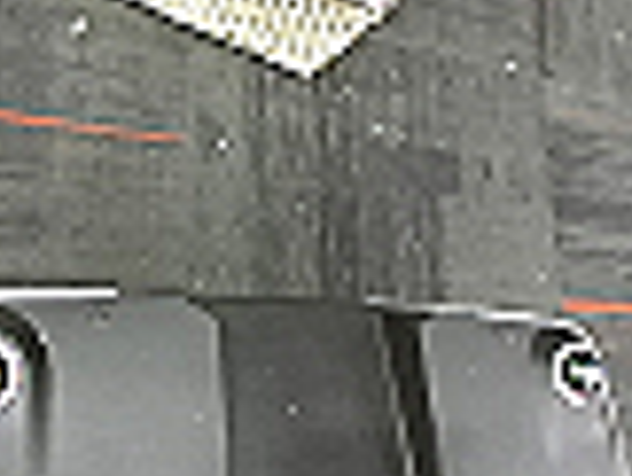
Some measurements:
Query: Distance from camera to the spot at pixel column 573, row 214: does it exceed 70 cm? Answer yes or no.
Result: Yes
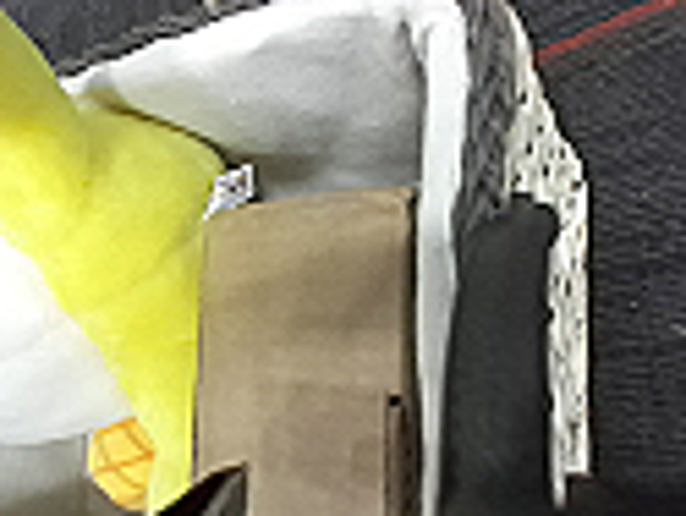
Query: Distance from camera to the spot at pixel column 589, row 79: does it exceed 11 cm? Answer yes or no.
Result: Yes
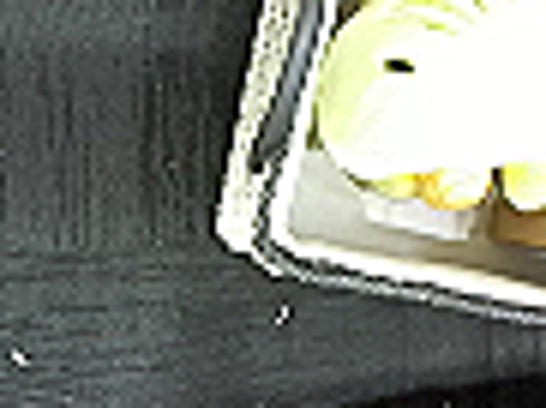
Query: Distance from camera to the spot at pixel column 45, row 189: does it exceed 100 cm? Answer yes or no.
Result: No
